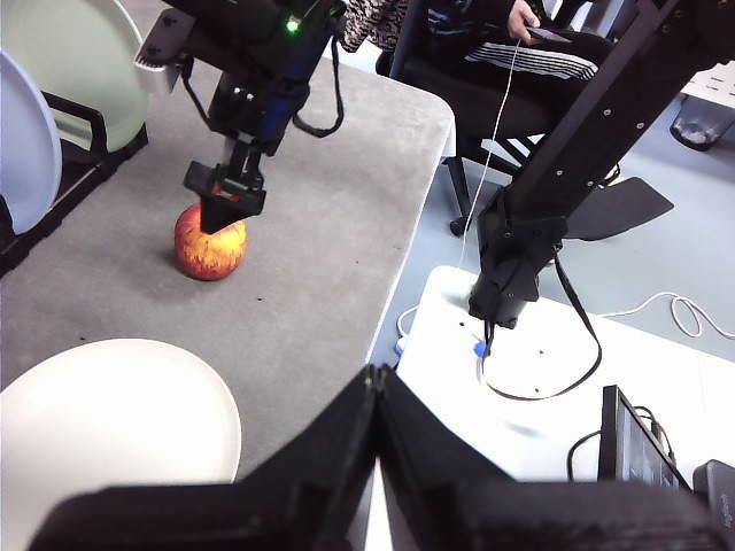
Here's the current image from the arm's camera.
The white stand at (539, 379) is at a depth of 21.8 inches.
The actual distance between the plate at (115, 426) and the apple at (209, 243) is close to 7.2 inches.
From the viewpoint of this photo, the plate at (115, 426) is 17.4 inches away.
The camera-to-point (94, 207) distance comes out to 23.2 inches.
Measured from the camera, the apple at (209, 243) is 20.2 inches away.
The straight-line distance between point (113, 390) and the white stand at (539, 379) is 16.3 inches.
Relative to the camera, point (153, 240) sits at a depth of 22.7 inches.
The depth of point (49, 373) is 17.5 inches.
